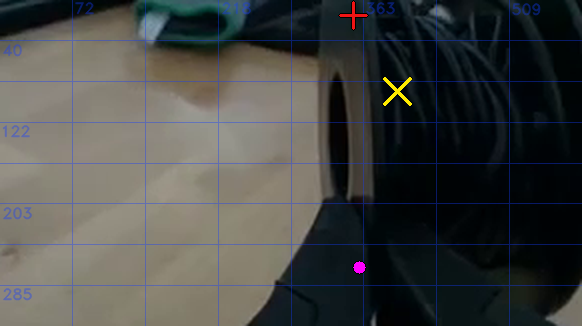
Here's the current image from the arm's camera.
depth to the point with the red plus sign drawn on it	11.6 cm
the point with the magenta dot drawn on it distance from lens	8.1 cm
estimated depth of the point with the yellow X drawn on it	11.1 cm
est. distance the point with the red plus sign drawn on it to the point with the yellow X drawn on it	1.7 cm
